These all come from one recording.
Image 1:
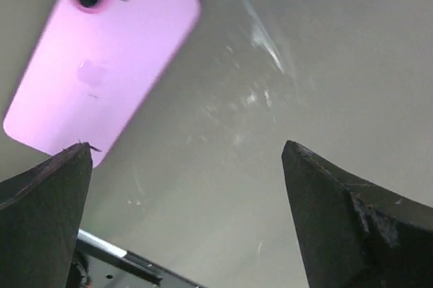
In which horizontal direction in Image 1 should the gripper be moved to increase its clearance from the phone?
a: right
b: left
a

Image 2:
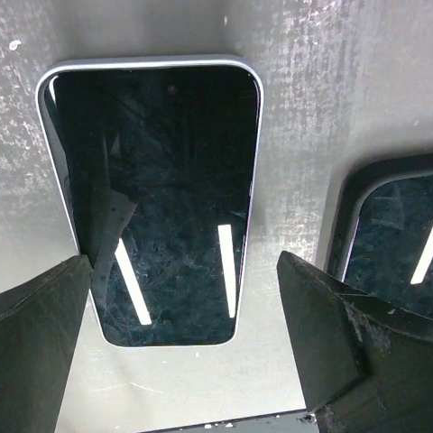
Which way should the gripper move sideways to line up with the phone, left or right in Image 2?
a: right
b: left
b

